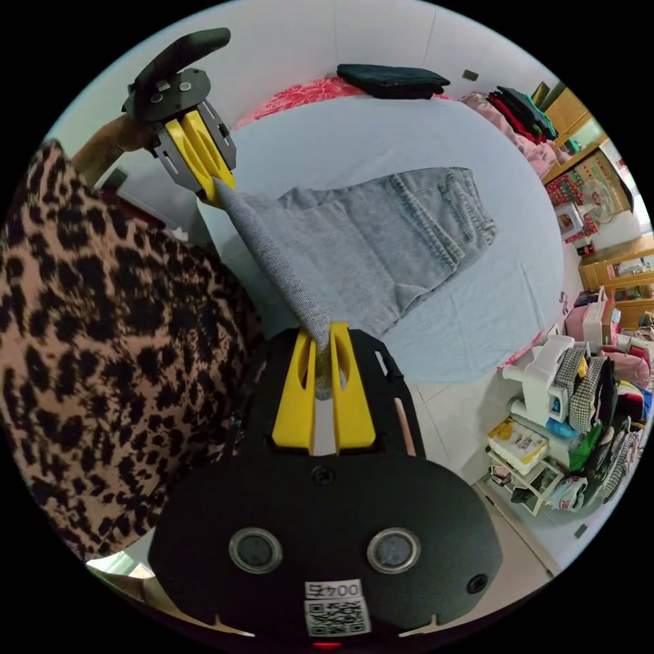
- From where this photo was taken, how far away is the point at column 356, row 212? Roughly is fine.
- Its depth is about 0.35 m.
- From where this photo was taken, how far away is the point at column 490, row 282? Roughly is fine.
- Its depth is about 0.35 m.
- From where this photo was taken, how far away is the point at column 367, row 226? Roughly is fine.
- Its depth is about 0.35 m.
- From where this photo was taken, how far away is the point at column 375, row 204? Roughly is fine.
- Its depth is about 0.35 m.
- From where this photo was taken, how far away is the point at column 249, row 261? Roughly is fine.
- Its depth is about 0.37 m.
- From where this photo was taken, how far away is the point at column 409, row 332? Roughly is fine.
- Its depth is about 0.37 m.
